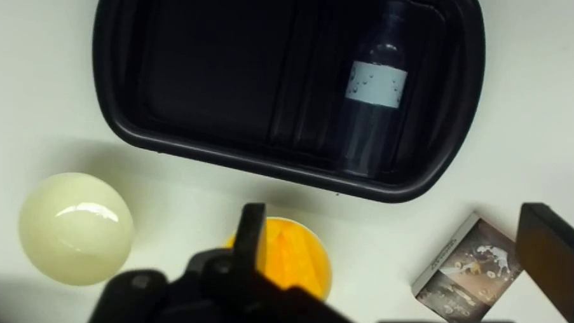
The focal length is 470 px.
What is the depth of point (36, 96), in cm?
34.8
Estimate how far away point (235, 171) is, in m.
0.35
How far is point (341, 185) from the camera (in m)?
0.32
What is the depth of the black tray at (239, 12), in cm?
30.9
